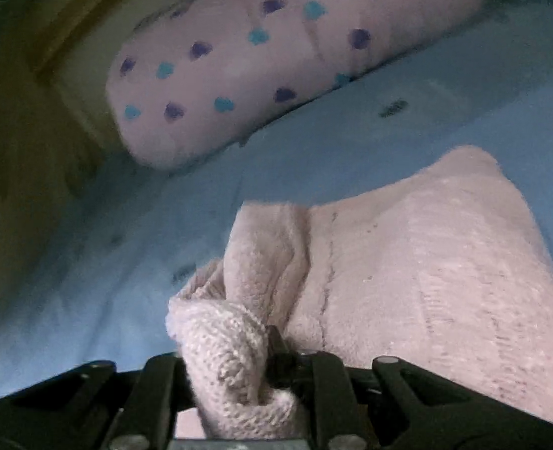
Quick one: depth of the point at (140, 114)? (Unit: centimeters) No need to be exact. 75 centimeters.
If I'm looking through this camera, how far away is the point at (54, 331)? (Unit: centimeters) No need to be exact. 53 centimeters or so.
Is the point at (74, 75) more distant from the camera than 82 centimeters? yes
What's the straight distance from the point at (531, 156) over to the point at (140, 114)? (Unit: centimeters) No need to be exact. Looks like 73 centimeters.
